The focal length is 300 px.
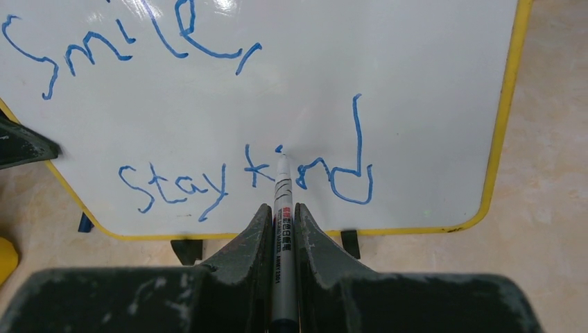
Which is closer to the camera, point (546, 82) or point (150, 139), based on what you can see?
point (150, 139)

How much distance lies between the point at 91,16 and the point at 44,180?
0.302 m

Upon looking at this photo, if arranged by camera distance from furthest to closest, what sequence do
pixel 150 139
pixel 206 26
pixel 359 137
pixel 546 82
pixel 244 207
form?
1. pixel 546 82
2. pixel 244 207
3. pixel 150 139
4. pixel 359 137
5. pixel 206 26

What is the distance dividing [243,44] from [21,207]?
1.286 ft

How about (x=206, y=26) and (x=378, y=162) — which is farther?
(x=378, y=162)

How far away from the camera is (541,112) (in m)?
0.277

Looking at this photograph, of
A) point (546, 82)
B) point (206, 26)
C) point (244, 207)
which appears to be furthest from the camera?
point (546, 82)

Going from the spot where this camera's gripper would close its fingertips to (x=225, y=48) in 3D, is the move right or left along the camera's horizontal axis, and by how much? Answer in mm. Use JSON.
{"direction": "left", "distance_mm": 36}

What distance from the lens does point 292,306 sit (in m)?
0.081

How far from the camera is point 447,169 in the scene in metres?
0.202

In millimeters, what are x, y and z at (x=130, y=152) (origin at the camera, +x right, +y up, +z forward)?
(-130, 12, 235)

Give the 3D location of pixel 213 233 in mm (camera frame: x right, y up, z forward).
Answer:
(-76, -60, 279)

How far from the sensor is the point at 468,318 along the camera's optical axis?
0.100ft

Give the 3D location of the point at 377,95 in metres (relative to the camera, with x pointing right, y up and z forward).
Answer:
(0.050, 0.044, 0.180)

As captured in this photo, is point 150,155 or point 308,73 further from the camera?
point 150,155

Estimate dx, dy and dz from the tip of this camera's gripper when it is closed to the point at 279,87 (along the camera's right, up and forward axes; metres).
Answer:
(-0.006, 0.071, 0.036)

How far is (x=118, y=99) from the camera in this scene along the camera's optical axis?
0.677ft

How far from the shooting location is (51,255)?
34.3 centimetres

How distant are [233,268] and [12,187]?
0.469 meters

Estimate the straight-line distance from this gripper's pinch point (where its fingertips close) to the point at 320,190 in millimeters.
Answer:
85

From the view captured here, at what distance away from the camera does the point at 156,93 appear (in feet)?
0.654

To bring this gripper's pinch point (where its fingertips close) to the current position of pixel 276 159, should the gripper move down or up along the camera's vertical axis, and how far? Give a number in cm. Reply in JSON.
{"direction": "up", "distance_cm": 2.7}

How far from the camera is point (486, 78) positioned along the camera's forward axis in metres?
0.164

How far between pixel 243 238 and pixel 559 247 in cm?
28.2

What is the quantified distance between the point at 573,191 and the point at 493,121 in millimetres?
150

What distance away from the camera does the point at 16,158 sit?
23.9 cm

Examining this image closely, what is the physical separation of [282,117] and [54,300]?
0.572 ft
